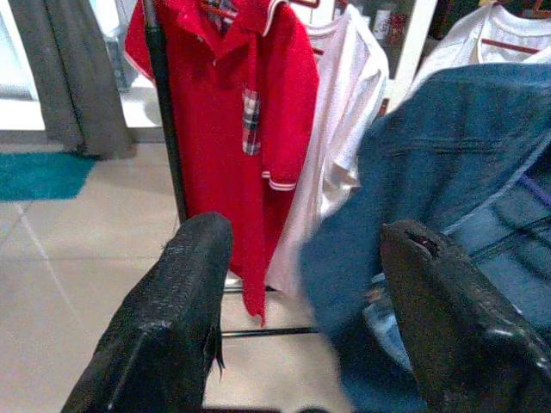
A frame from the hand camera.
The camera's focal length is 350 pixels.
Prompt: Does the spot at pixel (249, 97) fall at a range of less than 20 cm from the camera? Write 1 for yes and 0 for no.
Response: 0

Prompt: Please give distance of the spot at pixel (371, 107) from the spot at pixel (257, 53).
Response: 17.0 cm

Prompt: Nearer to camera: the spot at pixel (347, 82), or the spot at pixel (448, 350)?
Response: the spot at pixel (448, 350)

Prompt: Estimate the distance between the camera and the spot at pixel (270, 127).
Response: 49.2 cm

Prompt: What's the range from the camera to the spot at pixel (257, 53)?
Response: 46.0 cm

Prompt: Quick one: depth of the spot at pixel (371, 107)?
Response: 48.2 cm

